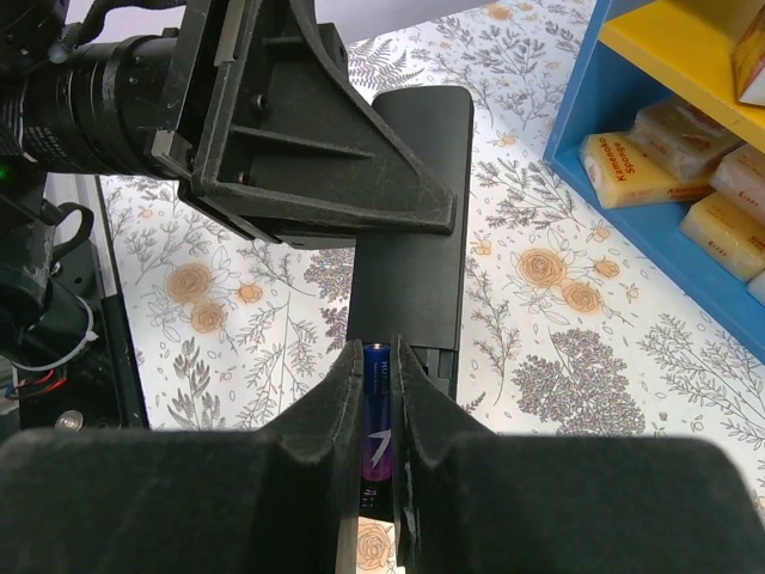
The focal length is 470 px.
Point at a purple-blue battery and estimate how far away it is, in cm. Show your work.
Location: (375, 443)
Endpoints: (376, 344), (376, 481)
Span in the image = 481 − 344 = 137 px
Actual span ≈ 3.9 cm
Depth = focal length × actual span / span in the image = 470 × 3.9 / 137 = 13.4 cm
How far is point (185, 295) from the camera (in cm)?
39.7
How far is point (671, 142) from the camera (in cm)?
38.5
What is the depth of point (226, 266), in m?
0.410
